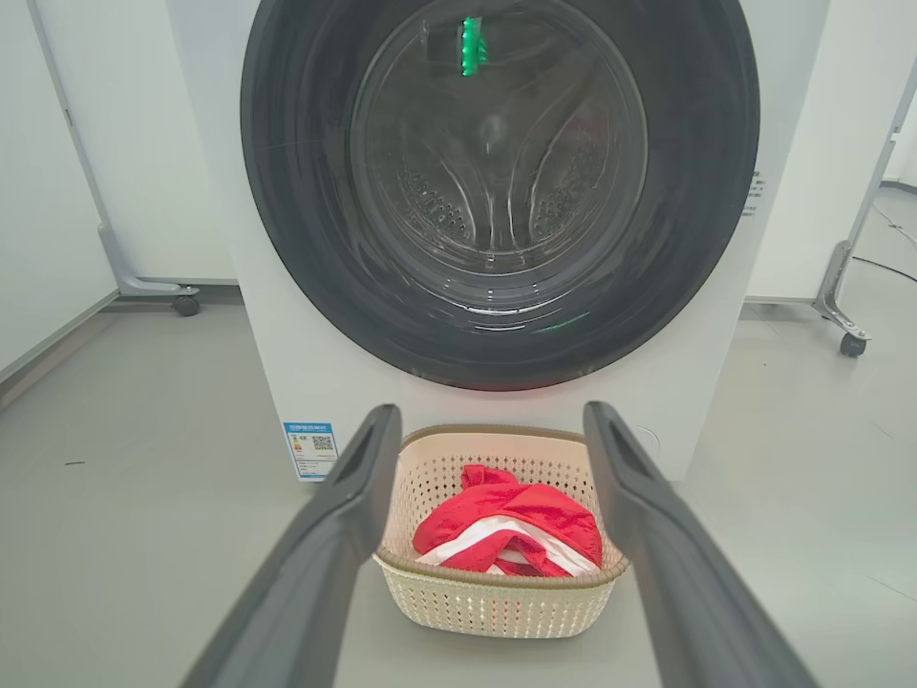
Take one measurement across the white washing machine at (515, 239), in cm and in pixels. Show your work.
Real size ~ 54.5 cm
Endpoints: (228, 239), (759, 239)
Apparent size = 759 - 228 = 531 px
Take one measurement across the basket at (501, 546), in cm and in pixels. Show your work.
Real size ~ 22.1 cm
Endpoints: (495, 635), (511, 427)
Apparent size = sqrt((511 - 495)**2 + (635 - 427)**2) = 209 px
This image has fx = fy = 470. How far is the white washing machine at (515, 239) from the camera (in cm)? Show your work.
Depth = focal length * real size / apparent size = 470 * 54.5 / 531 = 48.2 cm
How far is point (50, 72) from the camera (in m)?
0.881
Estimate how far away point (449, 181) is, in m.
0.482
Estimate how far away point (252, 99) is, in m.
0.406
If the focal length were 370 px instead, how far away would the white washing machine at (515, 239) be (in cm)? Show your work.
Depth = focal length * real size / apparent size = 370 * 54.5 / 531 = 38.0 cm
